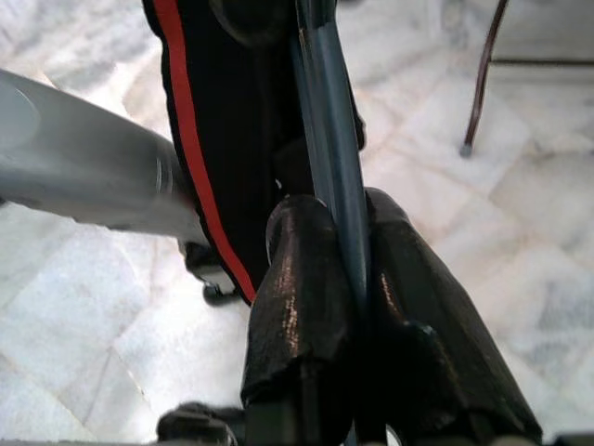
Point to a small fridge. I'd need a view that shows the small fridge, and this one doesn't.
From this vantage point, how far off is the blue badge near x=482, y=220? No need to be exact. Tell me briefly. I can't spot any blue badge.
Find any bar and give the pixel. x=329, y=158
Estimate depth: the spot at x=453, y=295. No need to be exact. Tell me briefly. Around 6 cm.
